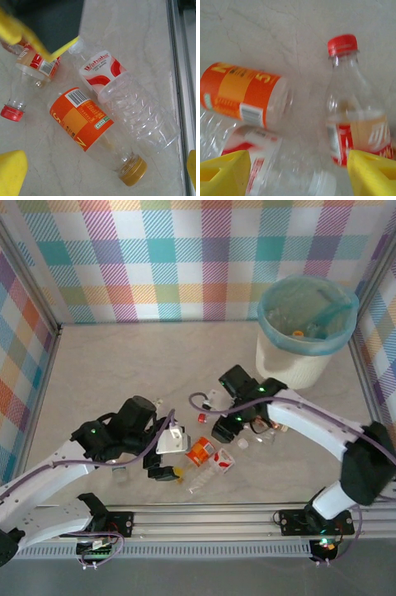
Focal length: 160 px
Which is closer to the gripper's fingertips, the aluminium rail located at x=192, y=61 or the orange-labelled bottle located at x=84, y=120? The orange-labelled bottle.
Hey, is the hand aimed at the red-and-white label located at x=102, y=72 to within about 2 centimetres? Yes.
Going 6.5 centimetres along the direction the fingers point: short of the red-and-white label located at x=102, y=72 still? Yes.
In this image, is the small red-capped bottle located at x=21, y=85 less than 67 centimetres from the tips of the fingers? Yes.
